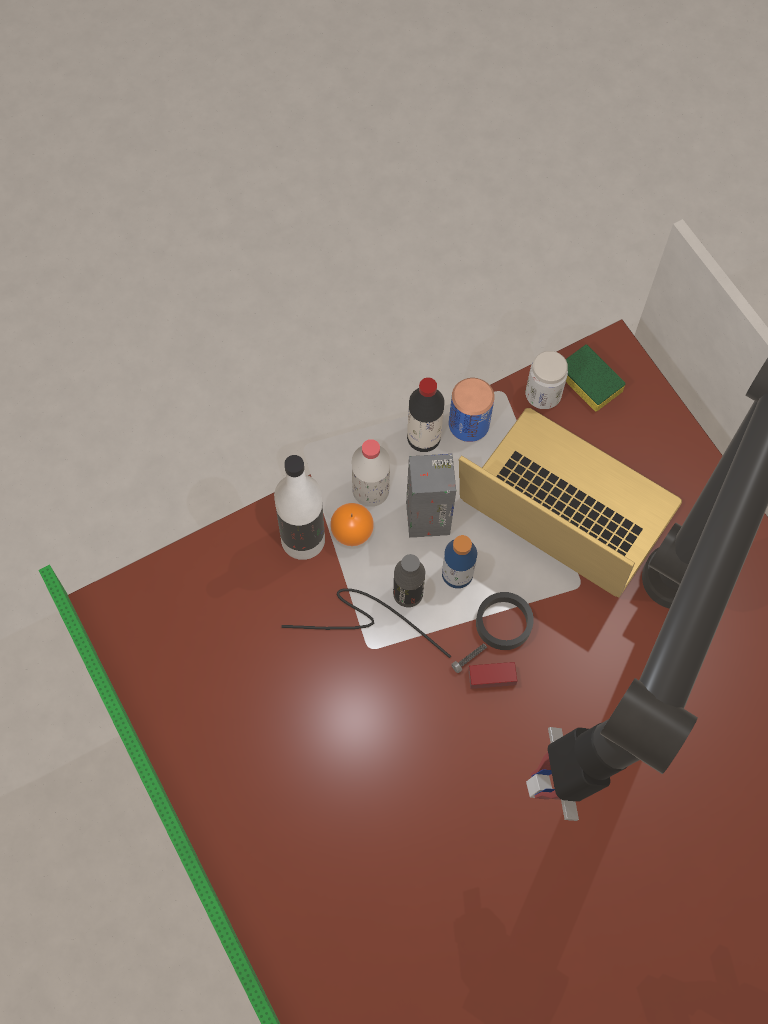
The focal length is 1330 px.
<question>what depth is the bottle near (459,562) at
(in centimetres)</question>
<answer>Depth: 217 cm.</answer>
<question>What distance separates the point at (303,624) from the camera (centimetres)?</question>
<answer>The depth is 224 cm.</answer>
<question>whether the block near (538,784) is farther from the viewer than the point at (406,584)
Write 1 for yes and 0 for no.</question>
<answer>0</answer>
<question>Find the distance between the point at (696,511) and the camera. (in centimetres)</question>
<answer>Roughly 207 cm.</answer>
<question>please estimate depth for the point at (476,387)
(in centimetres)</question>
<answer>Its depth is about 230 cm.</answer>
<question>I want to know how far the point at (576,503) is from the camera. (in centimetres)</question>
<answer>232 cm, roughly.</answer>
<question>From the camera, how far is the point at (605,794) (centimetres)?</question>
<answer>It's about 213 cm away.</answer>
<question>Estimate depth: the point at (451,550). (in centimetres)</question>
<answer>Roughly 217 cm from the viewpoint.</answer>
